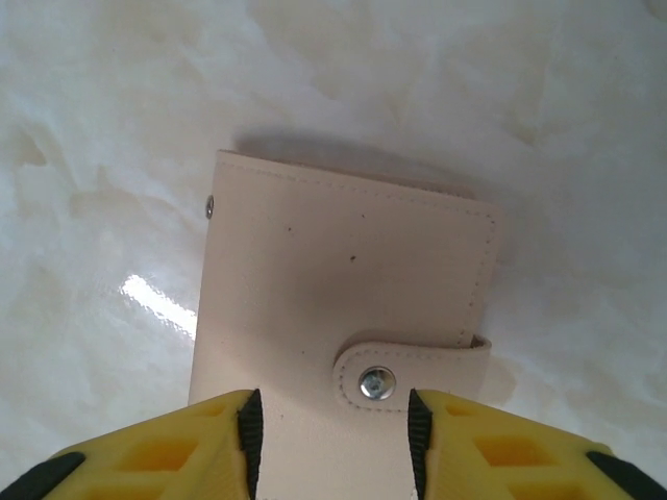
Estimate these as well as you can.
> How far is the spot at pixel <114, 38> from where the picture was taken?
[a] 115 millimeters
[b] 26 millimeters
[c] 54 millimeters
a
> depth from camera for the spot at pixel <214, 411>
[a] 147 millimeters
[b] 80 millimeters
b
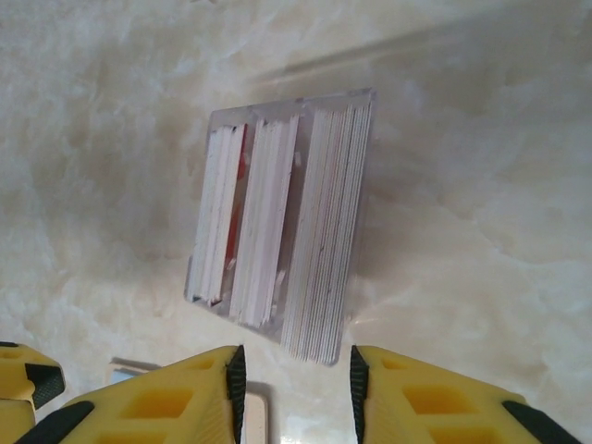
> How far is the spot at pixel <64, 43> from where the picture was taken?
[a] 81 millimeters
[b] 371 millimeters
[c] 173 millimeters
b
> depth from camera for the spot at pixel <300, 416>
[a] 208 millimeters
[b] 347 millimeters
a
